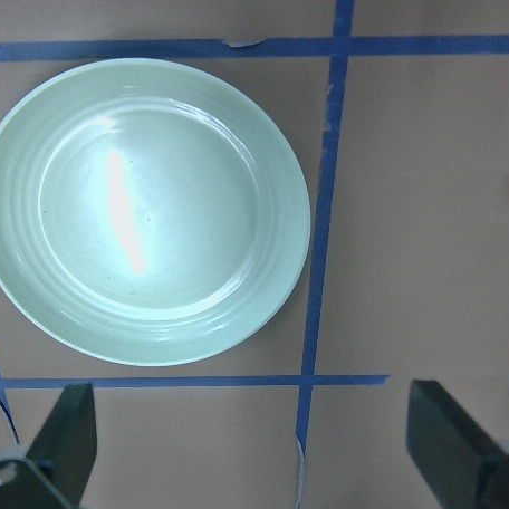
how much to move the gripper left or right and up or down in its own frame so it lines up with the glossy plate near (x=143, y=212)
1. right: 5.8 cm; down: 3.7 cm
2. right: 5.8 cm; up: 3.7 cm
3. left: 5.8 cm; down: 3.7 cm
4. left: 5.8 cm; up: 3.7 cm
4.
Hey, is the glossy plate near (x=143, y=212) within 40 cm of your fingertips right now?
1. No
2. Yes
2.
